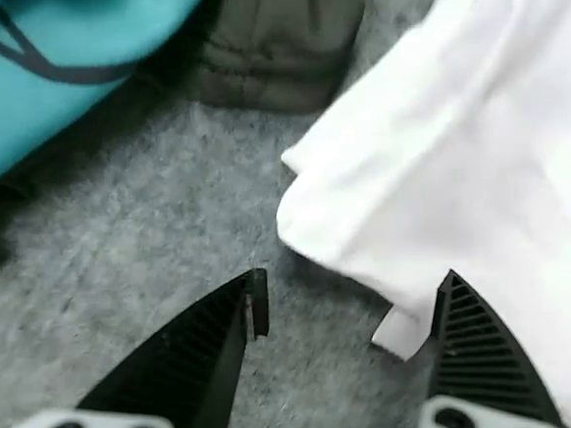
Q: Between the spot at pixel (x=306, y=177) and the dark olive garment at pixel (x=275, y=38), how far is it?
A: About 0.040 m, straight-line.
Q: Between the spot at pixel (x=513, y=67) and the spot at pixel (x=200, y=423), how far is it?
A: About 0.138 m, straight-line.
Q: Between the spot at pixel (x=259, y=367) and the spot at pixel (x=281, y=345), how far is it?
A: About 0.010 m, straight-line.
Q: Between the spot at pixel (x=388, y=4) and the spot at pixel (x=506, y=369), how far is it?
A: About 0.117 m, straight-line.
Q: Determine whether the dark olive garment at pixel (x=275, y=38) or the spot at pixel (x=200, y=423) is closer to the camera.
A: The spot at pixel (x=200, y=423) is closer to the camera.
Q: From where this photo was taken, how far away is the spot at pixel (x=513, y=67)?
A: 0.144 m, roughly.
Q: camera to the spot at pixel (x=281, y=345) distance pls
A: Roughly 0.153 m.
